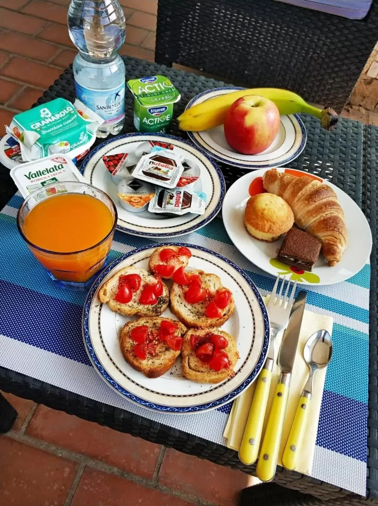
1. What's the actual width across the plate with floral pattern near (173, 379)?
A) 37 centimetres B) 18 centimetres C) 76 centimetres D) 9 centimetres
B
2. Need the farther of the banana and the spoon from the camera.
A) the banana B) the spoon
A
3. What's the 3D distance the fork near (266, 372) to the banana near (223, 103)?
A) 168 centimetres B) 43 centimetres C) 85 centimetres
B
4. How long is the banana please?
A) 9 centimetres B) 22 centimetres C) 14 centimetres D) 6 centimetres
B
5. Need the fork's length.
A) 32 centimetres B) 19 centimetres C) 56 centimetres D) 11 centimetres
B
